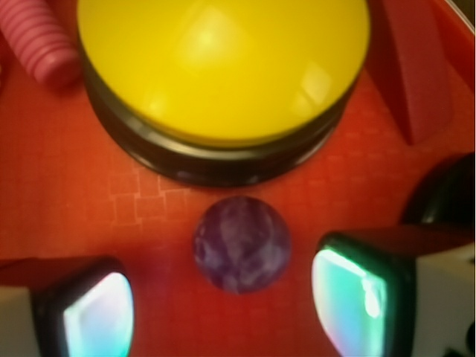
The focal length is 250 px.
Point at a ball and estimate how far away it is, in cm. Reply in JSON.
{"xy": [242, 242], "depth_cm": 5.8}
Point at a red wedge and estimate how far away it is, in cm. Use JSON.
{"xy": [413, 74], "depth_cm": 8.2}
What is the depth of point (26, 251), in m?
0.076
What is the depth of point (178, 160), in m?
0.062
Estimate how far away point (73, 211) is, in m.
0.079
